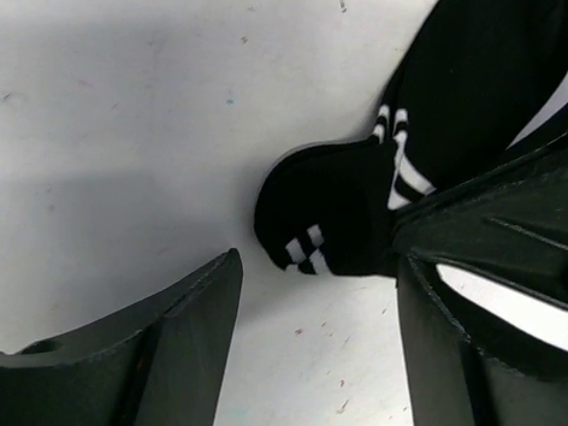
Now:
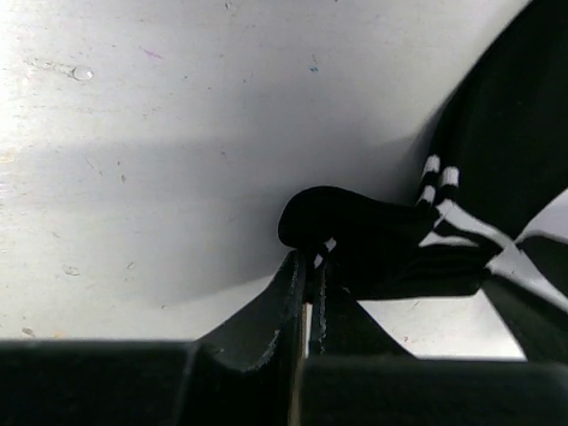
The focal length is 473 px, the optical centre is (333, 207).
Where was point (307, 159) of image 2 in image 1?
[230, 188]
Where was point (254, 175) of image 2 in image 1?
[181, 205]
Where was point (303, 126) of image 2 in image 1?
[225, 156]
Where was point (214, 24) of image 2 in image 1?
[140, 59]
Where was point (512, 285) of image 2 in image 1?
moved
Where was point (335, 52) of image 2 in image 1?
[247, 87]
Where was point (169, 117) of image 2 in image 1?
[98, 145]
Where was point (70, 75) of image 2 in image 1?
[1, 101]
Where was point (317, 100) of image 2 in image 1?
[235, 131]
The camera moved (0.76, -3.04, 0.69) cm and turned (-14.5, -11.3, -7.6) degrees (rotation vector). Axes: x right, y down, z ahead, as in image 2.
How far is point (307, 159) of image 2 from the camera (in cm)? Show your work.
In image 1: (230, 188)
Lens distortion: small
Without the rotation = (230, 188) rotated by (14.5, 11.3, 7.6) degrees = (334, 58)
Parallax in y = 58 − 159 = -101 px
Pixels from centre = 58 − 207 = -149 px
Depth = (focal length × move down − pixels from centre × move ahead) ÷ parallax = (473 × (-3.04) − (-149) × 0.69) ÷ (-101) = (-1437.92 − (-102.81)) ÷ (-101) = -1335.11 ÷ (-101) = 13.2 cm
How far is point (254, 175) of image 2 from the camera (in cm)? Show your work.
In image 1: (181, 205)
Lens distortion: small
Without the rotation = (181, 205) rotated by (14.5, 11.3, 7.6) degrees = (285, 71)
Parallax in y = 71 − 175 = -104 px
Pixels from centre = 71 − 207 = -136 px
Depth = (focal length × move down − pixels from centre × move ahead) ÷ parallax = (473 × (-3.04) − (-136) × 0.69) ÷ (-104) = (-1437.92 − (-93.84)) ÷ (-104) = -1344.08 ÷ (-104) = 12.9 cm
